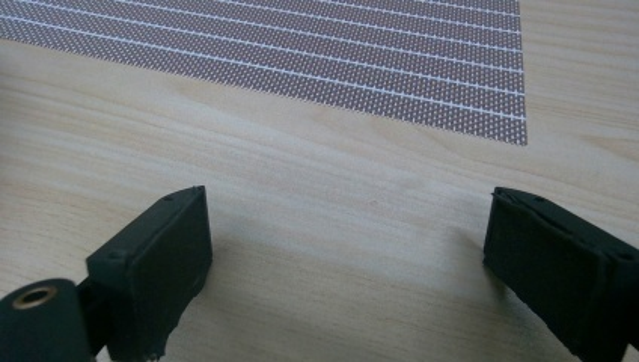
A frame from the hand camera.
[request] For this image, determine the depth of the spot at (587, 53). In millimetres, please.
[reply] 142 millimetres
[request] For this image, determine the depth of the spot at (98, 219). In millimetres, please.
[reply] 107 millimetres
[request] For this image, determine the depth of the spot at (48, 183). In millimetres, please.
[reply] 113 millimetres
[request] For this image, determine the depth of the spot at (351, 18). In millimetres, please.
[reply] 154 millimetres
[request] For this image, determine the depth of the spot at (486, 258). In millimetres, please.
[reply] 98 millimetres
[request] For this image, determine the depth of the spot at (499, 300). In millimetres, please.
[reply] 94 millimetres
